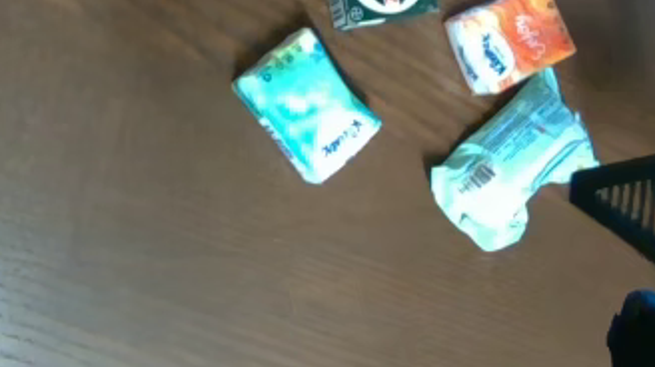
If I exchange the positions of the orange packet at pixel (510, 36) and the teal packet at pixel (300, 100), which way does the orange packet at pixel (510, 36) travel in this photo, left or right?
Answer: Left.
In a horizontally flipped copy of this photo, which side of the teal packet at pixel (300, 100) would the orange packet at pixel (510, 36) be on: left or right?
Answer: Left.
If this image loads line by line from the bottom up, which of the teal packet at pixel (300, 100) or the orange packet at pixel (510, 36) appears on screen first?
Answer: The teal packet.
